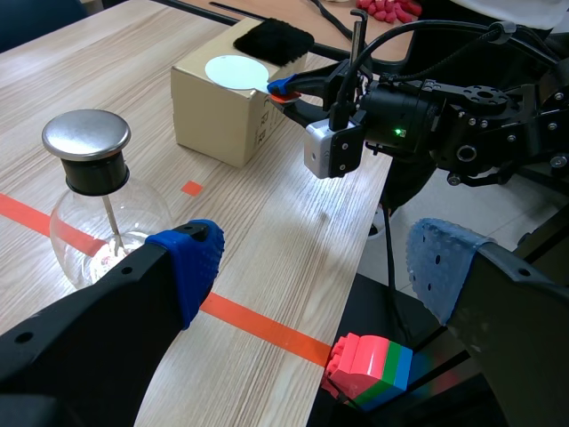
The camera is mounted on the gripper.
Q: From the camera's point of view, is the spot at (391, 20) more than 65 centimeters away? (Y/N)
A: Y
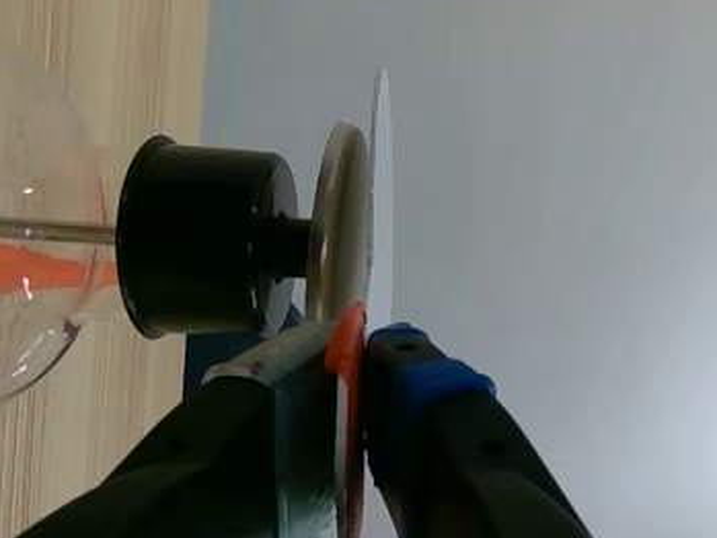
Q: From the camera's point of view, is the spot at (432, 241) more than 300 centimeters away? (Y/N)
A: N
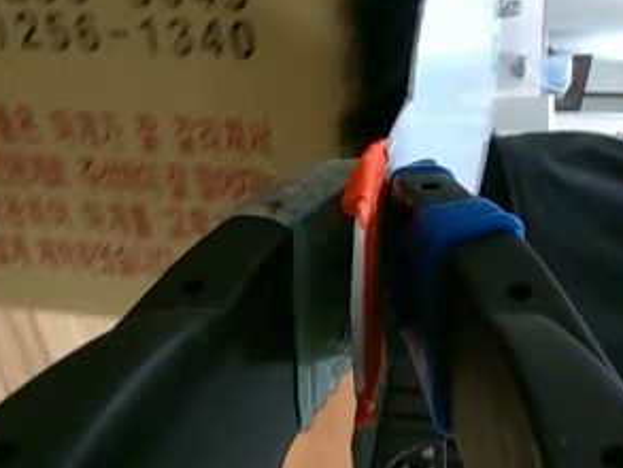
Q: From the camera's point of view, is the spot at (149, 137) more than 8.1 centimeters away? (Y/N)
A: Y
